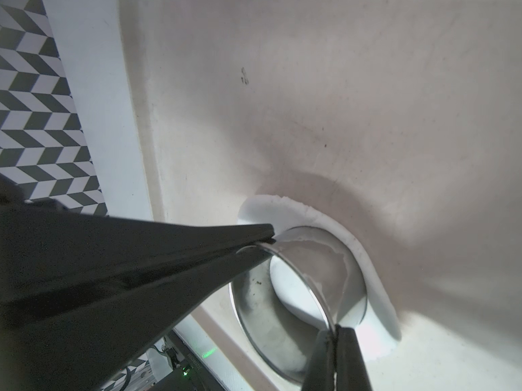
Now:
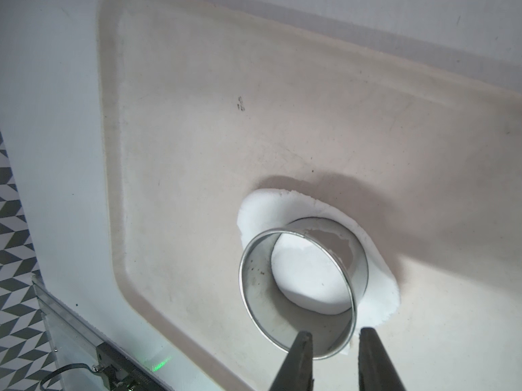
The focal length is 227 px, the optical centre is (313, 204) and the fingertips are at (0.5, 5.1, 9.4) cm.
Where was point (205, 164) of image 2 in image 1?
[219, 152]
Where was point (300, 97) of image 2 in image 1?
[303, 51]
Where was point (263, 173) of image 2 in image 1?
[273, 156]
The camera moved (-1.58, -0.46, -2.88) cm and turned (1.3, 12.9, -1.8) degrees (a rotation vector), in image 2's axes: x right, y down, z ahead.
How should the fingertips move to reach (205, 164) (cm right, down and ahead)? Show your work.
Match in image 1: (219, 152)
Lens distortion: small
With the camera's turn undone = (219, 152) rotated by (-1.3, -12.9, 1.8) degrees = (154, 147)
Parallax in x = 154 − 205 = -51 px
Pixels from centre = 154 − 313 = -159 px
Depth = (focal length × move right − pixels from centre × move ahead) ÷ parallax = (227 × (-1.58) − (-159) × (-2.88)) ÷ (-51) = (-358.66 − 457.92) ÷ (-51) = -816.58 ÷ (-51) = 16.0 cm
Right of the camera = (x − centre x) × depth ÷ focal length = (205 − 313) × 16.0 ÷ 227 = -7.6 cm
Down from the camera = (y − centre y) × depth ÷ focal length = (164 − 204) × 16.0 ÷ 227 = -2.8 cm
From the fingertips = (right, down, depth) − fingertips = (-7.6, -2.8, 16.0) − (0.5, 5.1, 9.4) = (-8.1, -7.9, 6.6) cm
Between the fingers? no
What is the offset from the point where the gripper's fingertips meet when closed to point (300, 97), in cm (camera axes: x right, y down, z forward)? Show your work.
Match in image 1: (303, 51)
Lens distortion: small
With the camera's turn undone = (303, 51) rotated by (-1.3, -12.9, 1.8) degrees = (256, 52)
Parallax in y = 52 − 97 = -45 px
Pixels from centre = 52 − 204 = -152 px
Depth = (focal length × move down − pixels from centre × move ahead) ÷ parallax = (227 × (-0.46) − (-152) × (-2.88)) ÷ (-45) = (-104.42 − 437.76) ÷ (-45) = -542.18 ÷ (-45) = 12.0 cm
Right of the camera ≈ -0.7 cm
Down from the camera ≈ -5.3 cm
From the fingertips = (right, down, depth) − fingertips = (-0.7, -5.3, 12.0) − (0.5, 5.1, 9.4) = (-1.2, -10.4, 2.6) cm
Between the fingers? no
